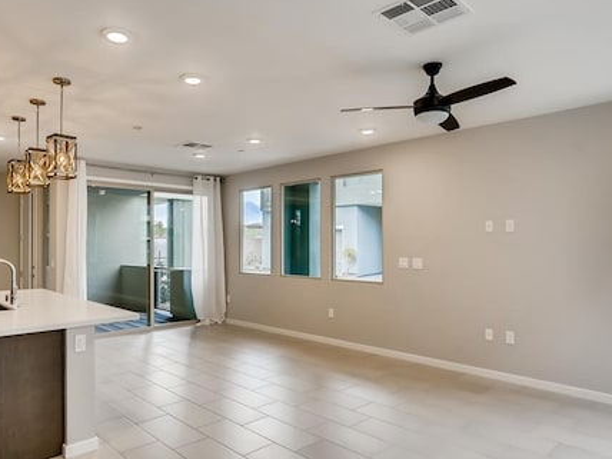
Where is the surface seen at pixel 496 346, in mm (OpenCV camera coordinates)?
(1959, 1217, 4664)

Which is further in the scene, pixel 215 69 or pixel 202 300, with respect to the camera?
pixel 202 300

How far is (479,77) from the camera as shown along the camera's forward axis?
3467 mm

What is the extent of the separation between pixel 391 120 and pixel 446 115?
1332 mm

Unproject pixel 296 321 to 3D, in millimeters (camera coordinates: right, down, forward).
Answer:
(-151, 1390, 6669)

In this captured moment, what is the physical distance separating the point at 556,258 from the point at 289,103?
2.87m

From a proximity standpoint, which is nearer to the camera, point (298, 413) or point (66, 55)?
point (66, 55)

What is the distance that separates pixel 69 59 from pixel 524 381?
15.8 feet

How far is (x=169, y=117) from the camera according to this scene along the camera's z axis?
434cm

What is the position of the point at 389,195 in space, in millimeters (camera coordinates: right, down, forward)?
(1030, -418, 5650)

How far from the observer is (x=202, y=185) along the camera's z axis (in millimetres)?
7613

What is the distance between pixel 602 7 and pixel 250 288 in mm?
5886

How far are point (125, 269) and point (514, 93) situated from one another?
5.83 meters

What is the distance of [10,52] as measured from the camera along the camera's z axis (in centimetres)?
280

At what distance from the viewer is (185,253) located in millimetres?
7680

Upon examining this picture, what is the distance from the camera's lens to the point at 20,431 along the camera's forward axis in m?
2.67

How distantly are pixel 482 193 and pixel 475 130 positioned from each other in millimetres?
678

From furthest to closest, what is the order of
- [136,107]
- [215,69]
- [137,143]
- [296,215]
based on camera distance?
1. [296,215]
2. [137,143]
3. [136,107]
4. [215,69]

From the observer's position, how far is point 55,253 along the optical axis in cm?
613

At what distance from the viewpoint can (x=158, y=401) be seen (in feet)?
12.5

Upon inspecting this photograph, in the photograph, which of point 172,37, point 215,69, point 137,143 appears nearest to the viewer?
point 172,37

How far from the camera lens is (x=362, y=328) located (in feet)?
19.1

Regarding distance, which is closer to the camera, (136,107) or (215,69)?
(215,69)
